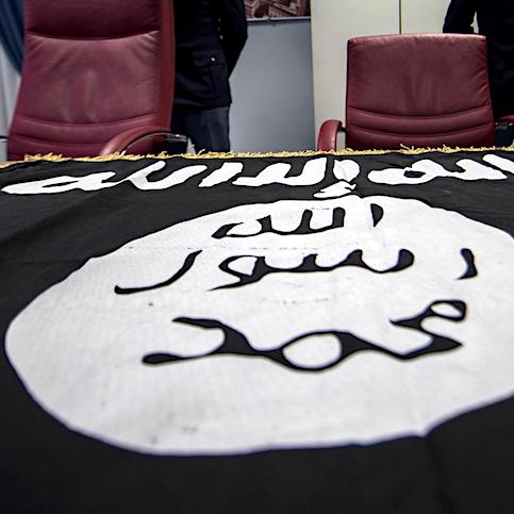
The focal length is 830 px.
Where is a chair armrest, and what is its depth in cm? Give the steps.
Position in the image: (135, 137)
Edge pixels: (100, 150), (184, 136)
Apparent span = √((184 − 100)² + (150 − 136)²) = 85 px
Real span ≈ 22.4 cm
Depth = focal length × real span / apparent span = 830 × 22.4 / 85 = 218.7 cm
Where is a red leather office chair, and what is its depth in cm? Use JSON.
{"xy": [419, 94], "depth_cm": 256.6}
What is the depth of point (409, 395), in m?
1.235
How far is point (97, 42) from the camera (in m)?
2.432
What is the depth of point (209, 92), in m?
2.757
